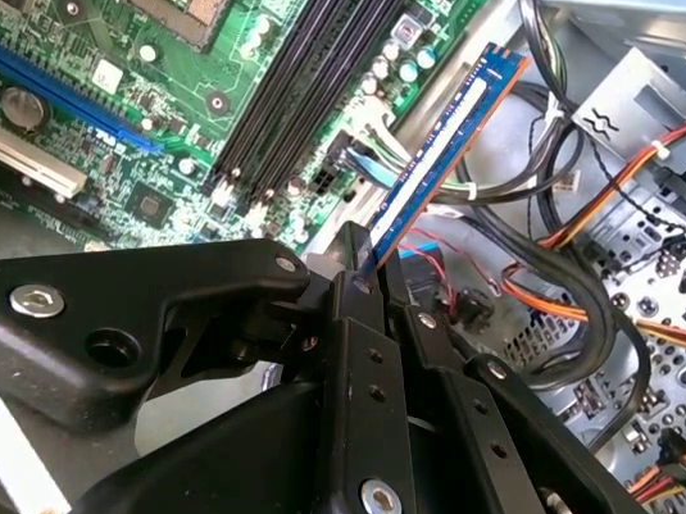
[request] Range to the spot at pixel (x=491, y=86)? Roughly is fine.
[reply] The camera is 13 cm from the spot at pixel (x=491, y=86).
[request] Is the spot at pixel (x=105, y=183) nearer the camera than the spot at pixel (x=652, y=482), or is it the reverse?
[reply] the spot at pixel (x=652, y=482)
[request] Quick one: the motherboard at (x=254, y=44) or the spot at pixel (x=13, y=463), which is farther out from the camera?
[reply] The motherboard at (x=254, y=44) sits farther back.
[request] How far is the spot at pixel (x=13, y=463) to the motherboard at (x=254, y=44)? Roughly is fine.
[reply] Close to 22 cm.
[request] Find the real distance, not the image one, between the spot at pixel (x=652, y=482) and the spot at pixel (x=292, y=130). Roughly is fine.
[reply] Estimated: 22 cm.
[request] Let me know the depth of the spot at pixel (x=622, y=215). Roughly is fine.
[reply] I'd say 30 cm.
